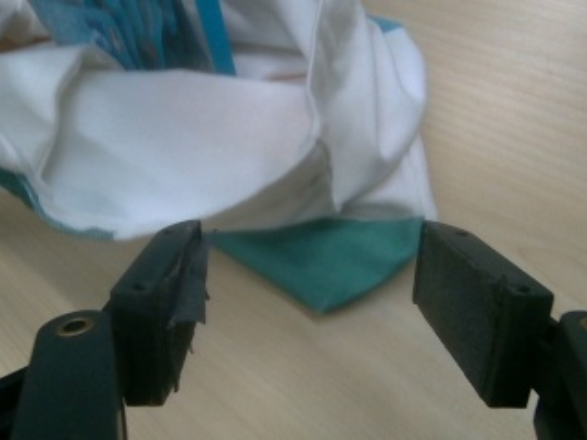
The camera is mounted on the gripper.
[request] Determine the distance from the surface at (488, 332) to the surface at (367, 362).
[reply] 9.7 cm
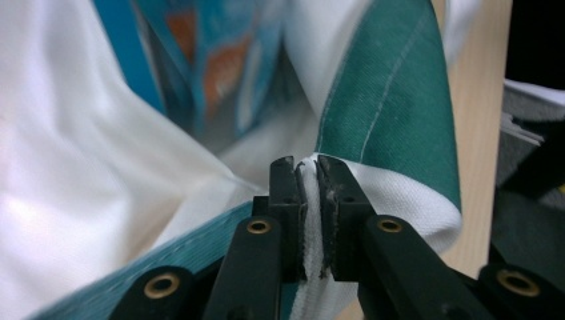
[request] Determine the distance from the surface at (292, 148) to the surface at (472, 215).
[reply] 13.2 cm
